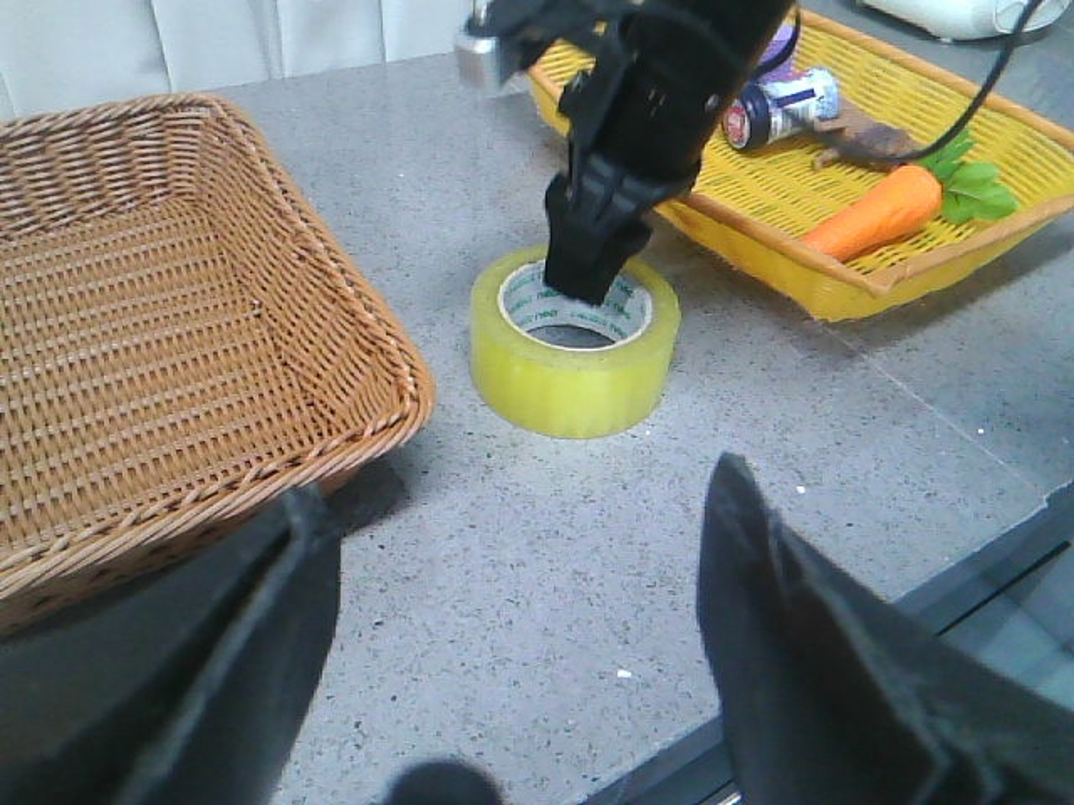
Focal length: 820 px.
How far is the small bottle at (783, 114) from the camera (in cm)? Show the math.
Actual size ~ 4.3 cm
Edges: (771, 81), (791, 135)
Size in pixels = sqrt((791 - 771)**2 + (135 - 81)**2) = 58 px
Depth = focal length * actual size / size in pixels = 820 * 4.3 / 58 = 60.8 cm
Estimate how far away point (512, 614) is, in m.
0.348
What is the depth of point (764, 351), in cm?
48.6
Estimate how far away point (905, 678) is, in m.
0.071
